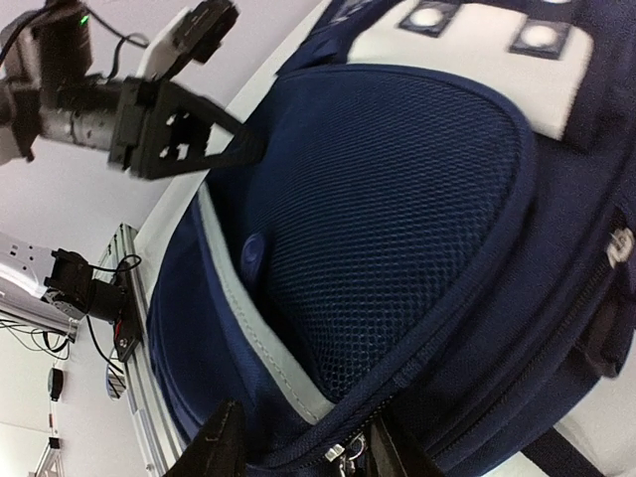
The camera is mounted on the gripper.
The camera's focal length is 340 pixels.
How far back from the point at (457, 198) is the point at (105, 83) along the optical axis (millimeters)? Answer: 122
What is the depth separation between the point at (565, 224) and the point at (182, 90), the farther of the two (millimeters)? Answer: 115
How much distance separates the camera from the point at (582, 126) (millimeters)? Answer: 79
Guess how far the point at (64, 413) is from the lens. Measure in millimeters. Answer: 584
